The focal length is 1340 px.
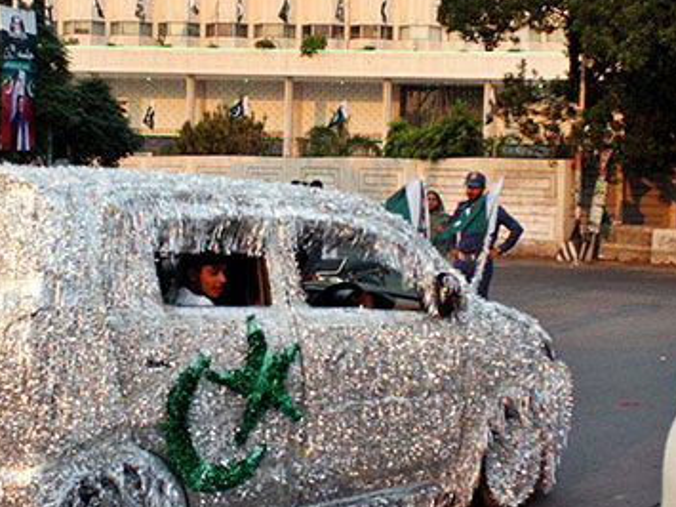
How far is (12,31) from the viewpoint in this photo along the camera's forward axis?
17318 mm

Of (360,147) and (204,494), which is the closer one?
(204,494)

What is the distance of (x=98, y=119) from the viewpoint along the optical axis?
34.9 meters

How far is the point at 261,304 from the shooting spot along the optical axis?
5.98 meters

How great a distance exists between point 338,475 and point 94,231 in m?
1.68

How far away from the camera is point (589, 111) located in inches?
1318

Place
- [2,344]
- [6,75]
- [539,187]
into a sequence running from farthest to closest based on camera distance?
[539,187], [6,75], [2,344]

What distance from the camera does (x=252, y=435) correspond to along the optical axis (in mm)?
5739

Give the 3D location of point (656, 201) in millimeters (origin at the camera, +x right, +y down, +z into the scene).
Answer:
(8921, -1470, 37291)

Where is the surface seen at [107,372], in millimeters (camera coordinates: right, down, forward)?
(-888, 459, 5195)

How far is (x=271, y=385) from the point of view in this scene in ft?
19.1

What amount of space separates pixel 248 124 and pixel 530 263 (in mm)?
19485

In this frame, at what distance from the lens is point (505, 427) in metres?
7.10

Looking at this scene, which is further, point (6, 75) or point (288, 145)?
point (288, 145)

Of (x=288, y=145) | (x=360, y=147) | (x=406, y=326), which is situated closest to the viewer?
(x=406, y=326)

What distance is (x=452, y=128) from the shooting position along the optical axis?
1595 inches

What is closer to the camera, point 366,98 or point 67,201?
point 67,201

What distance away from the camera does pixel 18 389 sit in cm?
505

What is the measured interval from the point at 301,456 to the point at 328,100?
223ft

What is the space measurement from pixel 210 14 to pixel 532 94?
40.7 metres

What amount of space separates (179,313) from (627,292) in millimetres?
19622

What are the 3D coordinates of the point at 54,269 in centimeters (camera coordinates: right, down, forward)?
(-108, 6, 514)

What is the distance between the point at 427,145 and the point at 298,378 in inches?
1404
